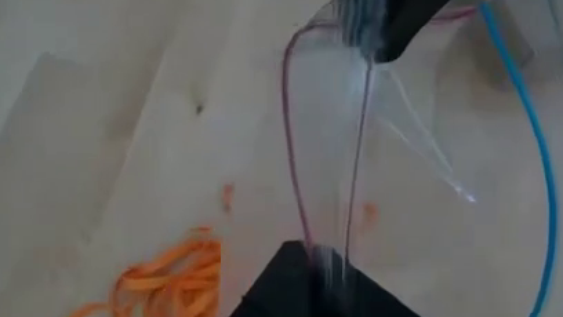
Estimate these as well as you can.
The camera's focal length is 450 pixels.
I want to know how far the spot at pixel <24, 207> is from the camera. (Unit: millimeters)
Somewhere near 277 mm.
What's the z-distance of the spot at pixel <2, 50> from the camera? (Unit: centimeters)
32.4 cm from the camera.
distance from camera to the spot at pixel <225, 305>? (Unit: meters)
Its depth is about 0.269 m.
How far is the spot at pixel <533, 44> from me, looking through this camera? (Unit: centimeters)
It's roughly 34.8 cm from the lens.
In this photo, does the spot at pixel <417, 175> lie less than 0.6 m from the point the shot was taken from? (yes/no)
yes
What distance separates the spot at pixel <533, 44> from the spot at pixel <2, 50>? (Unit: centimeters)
Approximately 39.4 cm.
